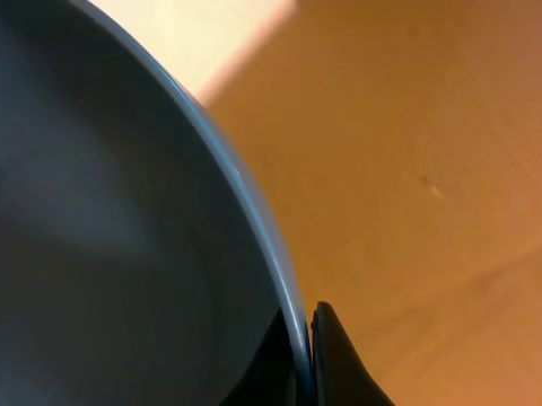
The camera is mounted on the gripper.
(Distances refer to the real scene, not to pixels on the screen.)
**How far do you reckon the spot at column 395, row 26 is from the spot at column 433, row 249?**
10.2 in

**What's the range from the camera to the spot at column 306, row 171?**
19.3 in

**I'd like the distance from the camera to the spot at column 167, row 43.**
17.2 in

